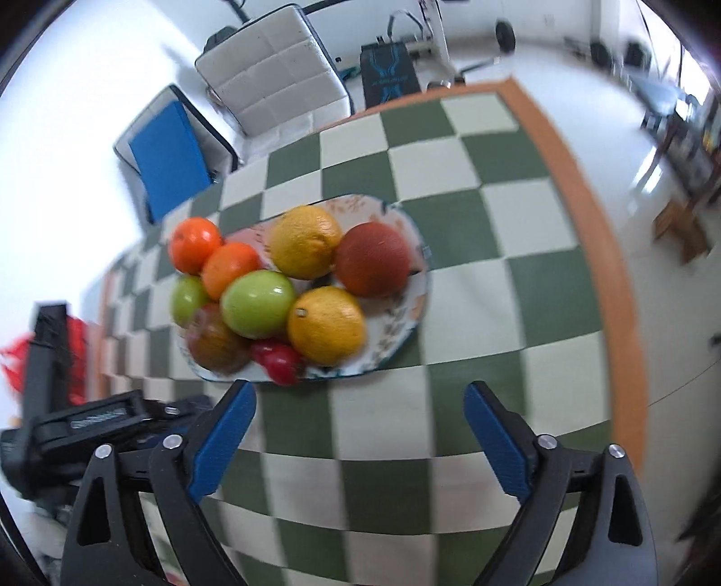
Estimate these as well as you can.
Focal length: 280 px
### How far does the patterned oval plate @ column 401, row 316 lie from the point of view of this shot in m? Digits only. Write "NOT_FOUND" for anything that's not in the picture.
0.201

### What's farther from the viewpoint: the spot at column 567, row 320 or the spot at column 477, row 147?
spot at column 477, row 147

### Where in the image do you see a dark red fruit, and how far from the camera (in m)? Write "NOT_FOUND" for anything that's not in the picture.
column 373, row 259, 0.175 m

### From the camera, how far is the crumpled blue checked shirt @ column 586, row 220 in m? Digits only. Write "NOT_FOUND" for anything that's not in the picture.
NOT_FOUND

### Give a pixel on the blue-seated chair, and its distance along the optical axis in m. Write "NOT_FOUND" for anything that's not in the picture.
column 169, row 158, 0.686 m

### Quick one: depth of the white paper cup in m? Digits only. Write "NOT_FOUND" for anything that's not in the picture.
NOT_FOUND

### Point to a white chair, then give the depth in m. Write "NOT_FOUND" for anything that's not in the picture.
column 275, row 72, 0.619 m

